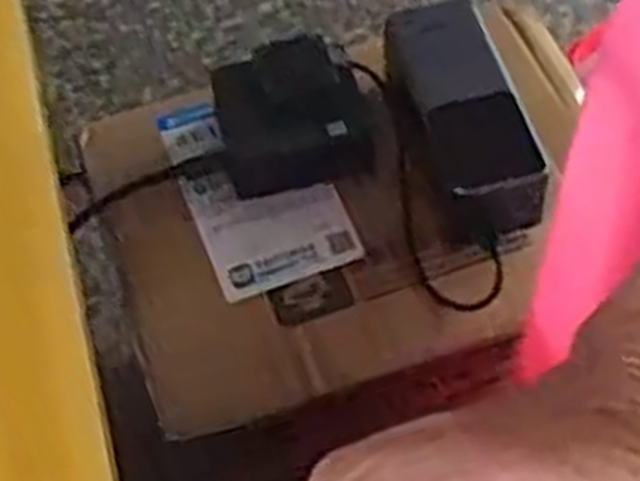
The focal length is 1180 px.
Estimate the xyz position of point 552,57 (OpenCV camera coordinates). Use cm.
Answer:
(13.4, -10.5, 67.1)

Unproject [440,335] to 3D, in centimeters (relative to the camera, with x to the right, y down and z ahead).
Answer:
(6.1, 4.8, 59.4)

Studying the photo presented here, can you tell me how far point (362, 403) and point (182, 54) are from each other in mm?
549

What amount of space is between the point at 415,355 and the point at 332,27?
1.732 ft

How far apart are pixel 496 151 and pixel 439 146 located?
0.031 meters

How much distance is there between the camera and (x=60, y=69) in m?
1.046

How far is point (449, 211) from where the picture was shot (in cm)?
61.7

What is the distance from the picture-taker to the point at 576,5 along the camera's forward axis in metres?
1.058

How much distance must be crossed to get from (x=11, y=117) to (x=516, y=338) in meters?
0.277

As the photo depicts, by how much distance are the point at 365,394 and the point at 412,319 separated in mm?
45

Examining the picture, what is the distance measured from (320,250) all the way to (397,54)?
113mm

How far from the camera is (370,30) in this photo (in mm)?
1039

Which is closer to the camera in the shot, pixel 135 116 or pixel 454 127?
pixel 454 127

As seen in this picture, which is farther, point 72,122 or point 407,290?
point 72,122

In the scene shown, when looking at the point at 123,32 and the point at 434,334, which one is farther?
the point at 123,32

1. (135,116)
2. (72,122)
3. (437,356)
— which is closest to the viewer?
(437,356)

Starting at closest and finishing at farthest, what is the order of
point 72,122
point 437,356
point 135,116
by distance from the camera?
point 437,356 → point 135,116 → point 72,122

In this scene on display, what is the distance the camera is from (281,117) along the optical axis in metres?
0.629

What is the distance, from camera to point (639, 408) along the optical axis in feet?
0.649

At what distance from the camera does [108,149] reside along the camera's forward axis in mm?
672

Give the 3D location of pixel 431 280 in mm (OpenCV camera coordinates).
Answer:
(58, 21, 613)

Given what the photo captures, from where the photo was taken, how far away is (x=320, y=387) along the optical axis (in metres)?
0.591

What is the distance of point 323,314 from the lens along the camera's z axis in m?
0.607
